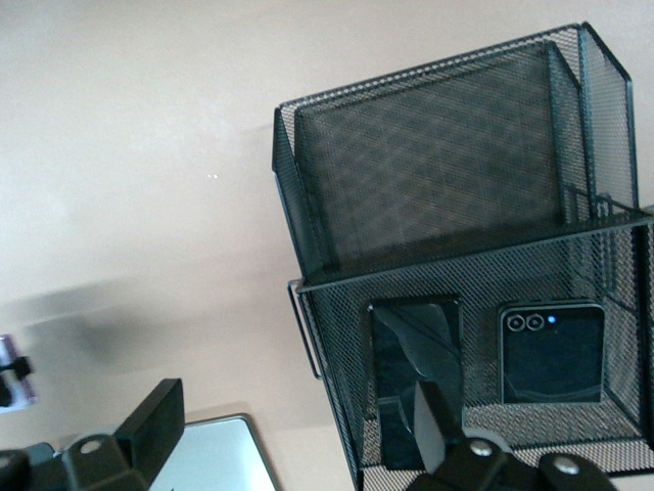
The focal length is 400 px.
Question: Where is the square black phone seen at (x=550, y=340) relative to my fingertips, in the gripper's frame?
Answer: Right: 174 mm, down: 23 mm, forward: 120 mm.

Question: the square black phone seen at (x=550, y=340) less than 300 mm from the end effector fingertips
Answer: Yes.

